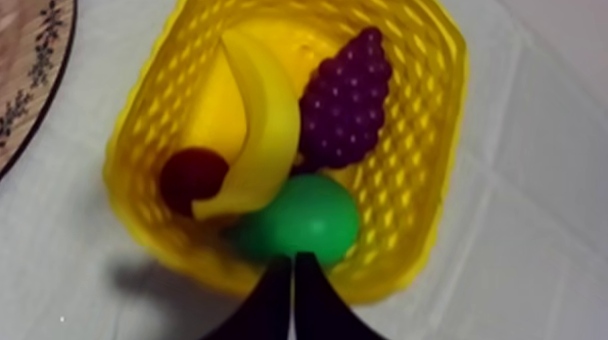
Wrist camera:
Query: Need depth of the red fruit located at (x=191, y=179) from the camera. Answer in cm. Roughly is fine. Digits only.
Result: 24
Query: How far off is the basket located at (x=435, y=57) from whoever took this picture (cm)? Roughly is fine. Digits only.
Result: 26
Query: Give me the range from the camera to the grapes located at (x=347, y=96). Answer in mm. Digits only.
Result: 268
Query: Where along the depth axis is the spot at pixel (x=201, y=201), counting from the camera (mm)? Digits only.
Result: 230
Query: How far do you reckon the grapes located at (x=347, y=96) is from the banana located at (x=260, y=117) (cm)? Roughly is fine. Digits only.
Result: 6
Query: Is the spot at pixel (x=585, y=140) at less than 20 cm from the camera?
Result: nope
